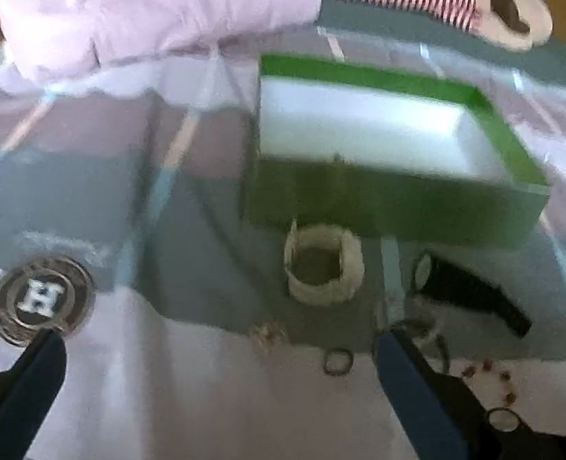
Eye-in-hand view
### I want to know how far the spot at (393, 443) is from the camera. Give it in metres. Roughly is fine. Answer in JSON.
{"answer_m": 0.23}

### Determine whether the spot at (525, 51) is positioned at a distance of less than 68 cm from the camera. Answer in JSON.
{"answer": false}

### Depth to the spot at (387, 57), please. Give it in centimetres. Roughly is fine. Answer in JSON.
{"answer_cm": 66}

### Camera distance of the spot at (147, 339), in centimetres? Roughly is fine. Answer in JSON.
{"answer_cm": 25}

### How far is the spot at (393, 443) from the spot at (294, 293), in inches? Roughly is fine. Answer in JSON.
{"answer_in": 5}

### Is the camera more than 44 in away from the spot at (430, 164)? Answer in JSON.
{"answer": false}

